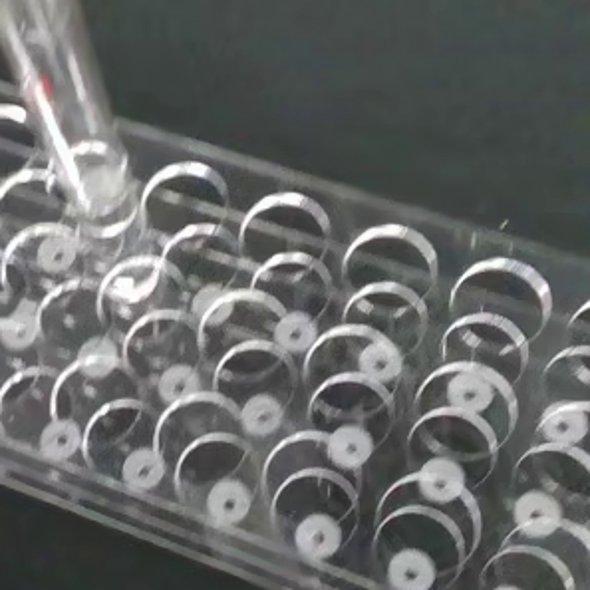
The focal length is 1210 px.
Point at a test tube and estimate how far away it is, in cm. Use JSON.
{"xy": [40, 42], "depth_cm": 22.4}
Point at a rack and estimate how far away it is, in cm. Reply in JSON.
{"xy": [346, 440], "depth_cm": 31.2}
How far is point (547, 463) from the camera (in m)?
0.30
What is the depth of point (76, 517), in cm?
31.5
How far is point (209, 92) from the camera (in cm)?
36.3
